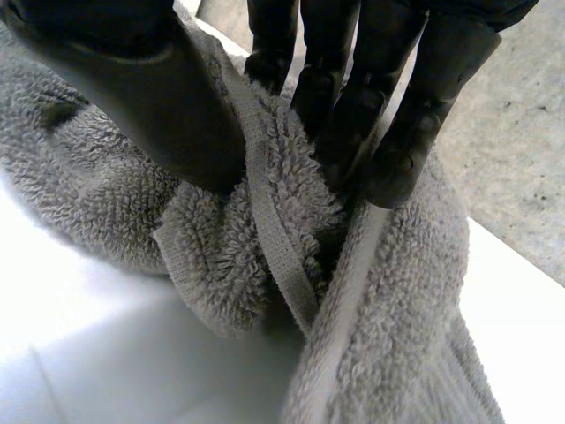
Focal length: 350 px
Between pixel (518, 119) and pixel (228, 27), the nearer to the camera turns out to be pixel (518, 119).
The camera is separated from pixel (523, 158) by 468 mm.
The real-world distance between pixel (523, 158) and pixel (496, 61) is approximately 139 mm.
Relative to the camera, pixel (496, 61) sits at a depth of 476 mm.
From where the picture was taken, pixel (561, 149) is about 443 mm away.
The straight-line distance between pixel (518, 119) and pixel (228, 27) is 604 mm.
